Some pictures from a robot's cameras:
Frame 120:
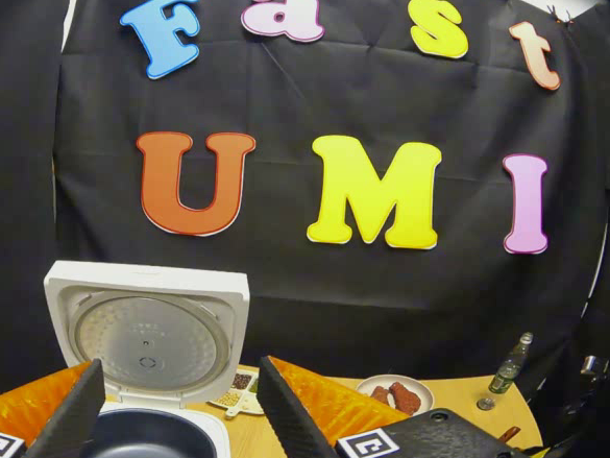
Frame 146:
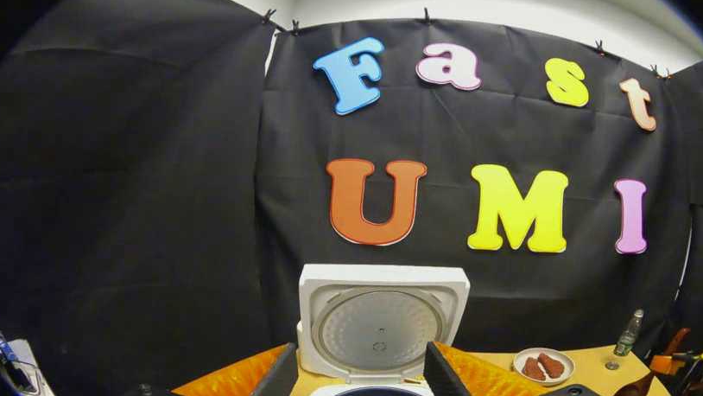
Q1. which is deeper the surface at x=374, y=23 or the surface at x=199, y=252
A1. The surface at x=374, y=23.

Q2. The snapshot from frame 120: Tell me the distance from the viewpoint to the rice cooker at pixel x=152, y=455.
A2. About 33.8 centimeters.

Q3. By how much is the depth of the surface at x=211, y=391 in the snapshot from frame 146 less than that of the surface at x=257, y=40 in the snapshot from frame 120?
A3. 67.1 centimeters.

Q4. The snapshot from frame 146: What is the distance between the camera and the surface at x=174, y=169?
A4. About 64.2 centimeters.

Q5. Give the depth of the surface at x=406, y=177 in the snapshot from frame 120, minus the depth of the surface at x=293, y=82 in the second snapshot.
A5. -12.9 centimeters.

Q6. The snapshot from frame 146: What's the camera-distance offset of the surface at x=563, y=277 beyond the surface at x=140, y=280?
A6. About 14.2 centimeters.

